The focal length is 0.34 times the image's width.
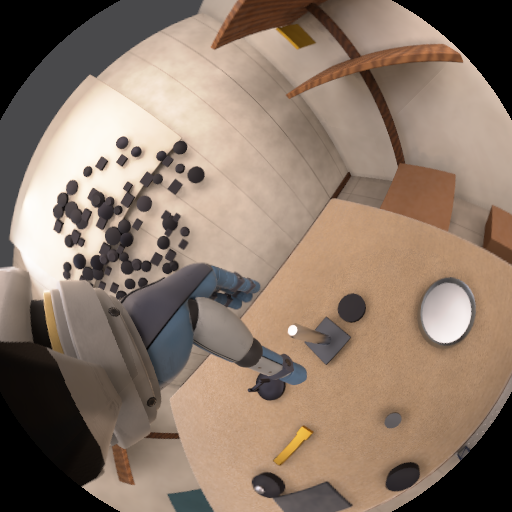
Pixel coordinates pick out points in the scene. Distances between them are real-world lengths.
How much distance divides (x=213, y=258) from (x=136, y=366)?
1262mm

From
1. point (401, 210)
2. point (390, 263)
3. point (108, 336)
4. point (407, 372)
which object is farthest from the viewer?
point (401, 210)

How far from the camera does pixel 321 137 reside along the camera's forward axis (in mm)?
1268

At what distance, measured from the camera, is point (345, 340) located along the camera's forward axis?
371 mm

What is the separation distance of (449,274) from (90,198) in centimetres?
155.6

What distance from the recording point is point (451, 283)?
22.9cm

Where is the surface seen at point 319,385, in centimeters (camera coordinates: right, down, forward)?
(17.1, 34.9, 35.8)

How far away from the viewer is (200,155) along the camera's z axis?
94.4 cm

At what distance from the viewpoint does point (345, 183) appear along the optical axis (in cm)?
157.9

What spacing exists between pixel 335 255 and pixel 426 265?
0.994 feet

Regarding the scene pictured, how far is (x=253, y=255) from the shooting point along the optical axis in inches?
55.76

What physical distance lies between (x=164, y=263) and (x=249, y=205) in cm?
72.1

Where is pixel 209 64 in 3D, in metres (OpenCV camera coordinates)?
(-0.323, -1.329, 0.647)

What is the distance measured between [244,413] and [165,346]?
0.640m

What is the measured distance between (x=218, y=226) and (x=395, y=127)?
1443 millimetres

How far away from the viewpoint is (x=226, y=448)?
1.187 ft

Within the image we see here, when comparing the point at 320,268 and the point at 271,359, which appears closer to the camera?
the point at 271,359

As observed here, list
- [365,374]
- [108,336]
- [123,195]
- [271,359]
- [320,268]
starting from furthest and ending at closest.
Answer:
1. [123,195]
2. [320,268]
3. [365,374]
4. [271,359]
5. [108,336]

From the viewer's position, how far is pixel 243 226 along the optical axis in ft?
4.196

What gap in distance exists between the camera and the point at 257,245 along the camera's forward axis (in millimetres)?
1398

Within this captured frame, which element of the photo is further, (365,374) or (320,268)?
(320,268)

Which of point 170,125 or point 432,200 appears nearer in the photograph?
point 432,200

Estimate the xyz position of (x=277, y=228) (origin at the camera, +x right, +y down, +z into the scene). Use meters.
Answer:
(0.178, -0.227, 1.425)
